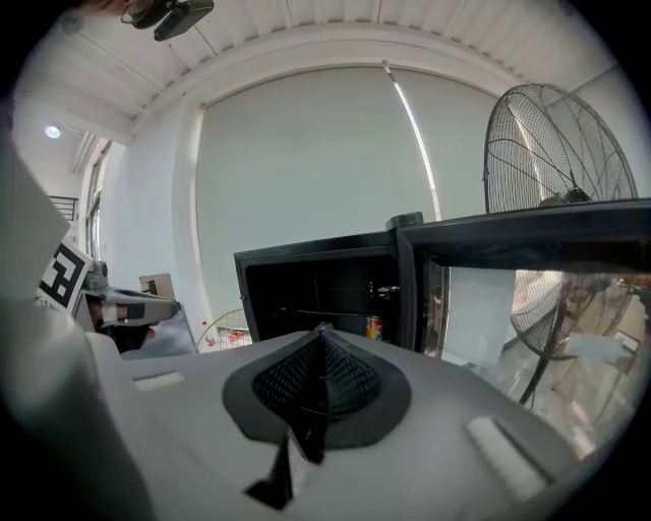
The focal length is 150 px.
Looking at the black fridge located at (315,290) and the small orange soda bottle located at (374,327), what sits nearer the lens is the small orange soda bottle.
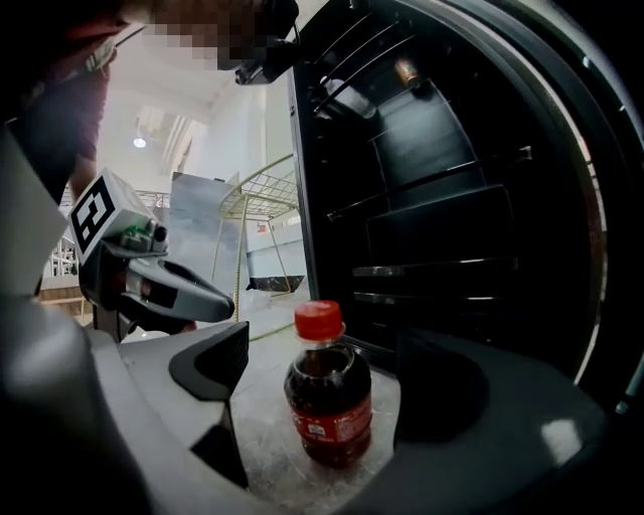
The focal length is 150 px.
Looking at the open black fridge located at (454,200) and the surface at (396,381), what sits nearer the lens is the surface at (396,381).
